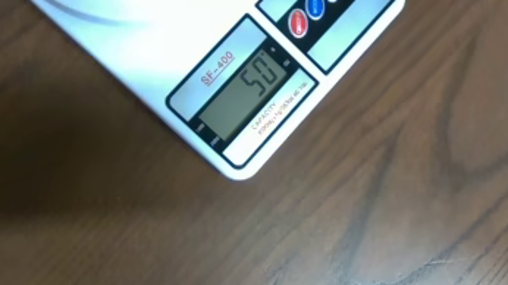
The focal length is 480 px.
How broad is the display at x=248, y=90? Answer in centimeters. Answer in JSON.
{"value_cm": 2}
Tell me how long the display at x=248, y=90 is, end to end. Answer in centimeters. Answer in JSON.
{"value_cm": 5}
